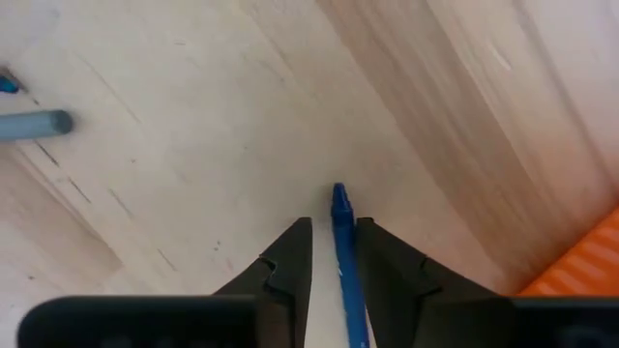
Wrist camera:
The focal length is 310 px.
Find the depth of the blue pen at pixel (x=340, y=246). I need it in inches. No need to be exact.
about 4 inches
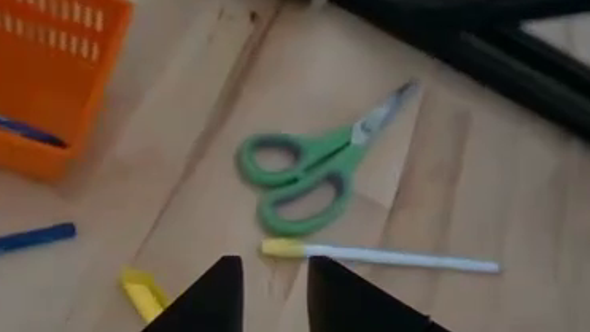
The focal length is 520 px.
Find the depth of the yellow pencil at pixel (x=142, y=291). I need it in inches. No need to be exact.
about 11 inches
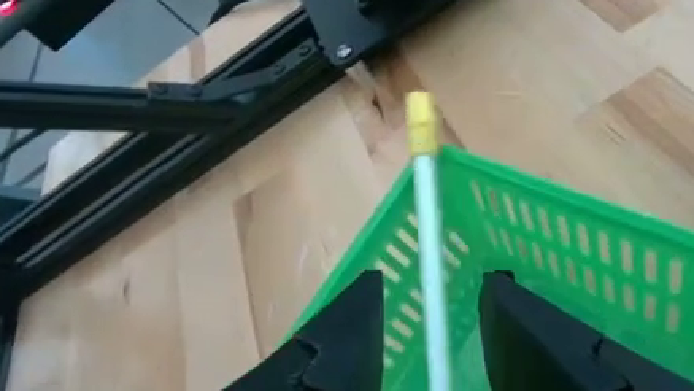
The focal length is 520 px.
Find the depth of pixel (x=215, y=186). I need it in inches. No need to be exact.
about 14 inches
